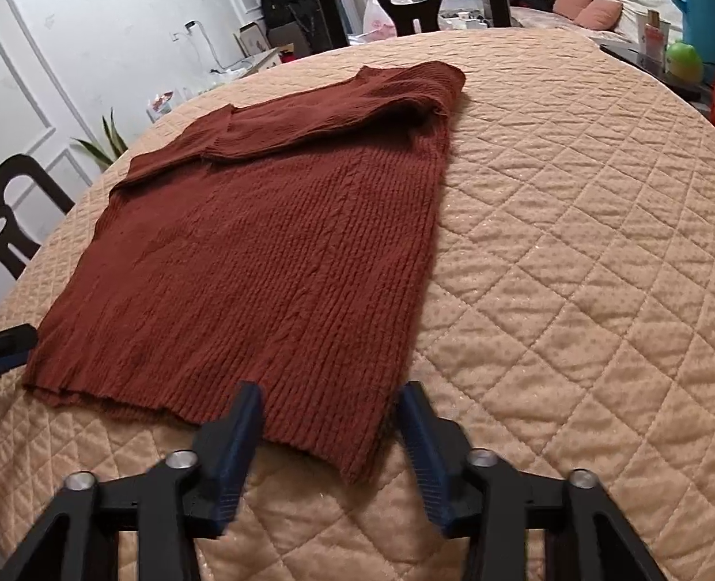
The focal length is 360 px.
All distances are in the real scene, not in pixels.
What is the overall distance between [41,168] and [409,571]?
3.218 feet

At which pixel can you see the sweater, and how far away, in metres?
[268,261], 0.181 metres

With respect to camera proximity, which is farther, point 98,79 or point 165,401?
point 98,79

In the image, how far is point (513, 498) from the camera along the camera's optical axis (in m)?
0.062

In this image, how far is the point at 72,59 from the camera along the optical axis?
3.438 ft

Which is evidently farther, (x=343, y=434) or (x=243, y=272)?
(x=243, y=272)

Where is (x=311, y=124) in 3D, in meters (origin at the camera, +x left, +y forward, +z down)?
(0.033, 0.253, -0.130)

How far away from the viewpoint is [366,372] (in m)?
0.130

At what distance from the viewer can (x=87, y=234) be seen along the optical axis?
31.6 cm

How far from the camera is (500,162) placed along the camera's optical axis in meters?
0.195

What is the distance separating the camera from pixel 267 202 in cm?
21.4

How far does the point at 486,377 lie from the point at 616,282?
76mm

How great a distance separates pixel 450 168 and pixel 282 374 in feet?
0.514

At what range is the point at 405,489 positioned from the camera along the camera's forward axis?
0.105m

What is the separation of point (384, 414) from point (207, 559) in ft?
0.299

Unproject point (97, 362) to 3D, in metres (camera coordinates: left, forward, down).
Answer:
(0.158, 0.170, 0.044)

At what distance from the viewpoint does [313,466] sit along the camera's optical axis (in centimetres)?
11.7

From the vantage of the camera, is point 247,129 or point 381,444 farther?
point 247,129
